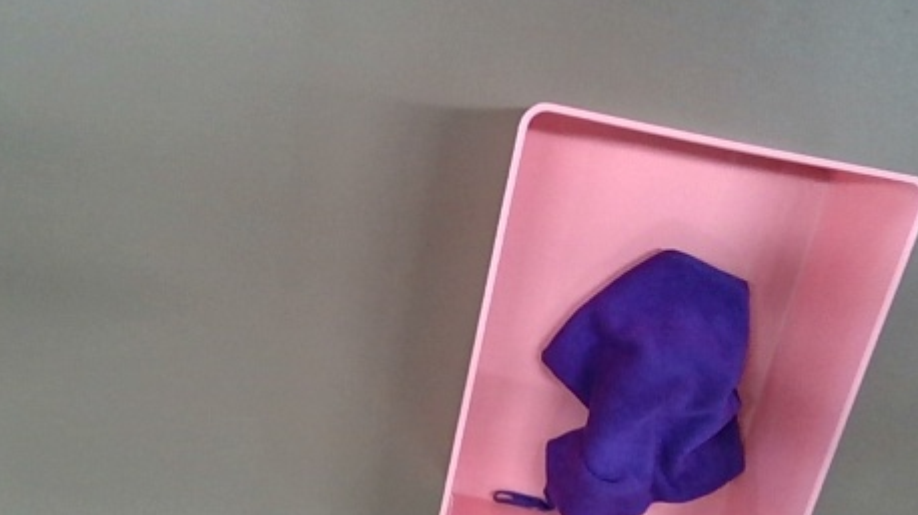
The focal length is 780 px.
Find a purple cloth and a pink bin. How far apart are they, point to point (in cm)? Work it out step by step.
Purple cloth: at (650, 353), depth ≈ 53.6 cm
Pink bin: at (818, 233), depth ≈ 54.3 cm
Difference in the image plane ≈ 14.7 cm
Depth difference = 54.3 − 53.6 = 0.7 cm
Total distance = √(difference in the image plane² + depth difference²) = √(14.7² + 0.7²) = 14.7 cm
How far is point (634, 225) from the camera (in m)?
0.55
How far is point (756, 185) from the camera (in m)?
0.54
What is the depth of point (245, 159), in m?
0.53
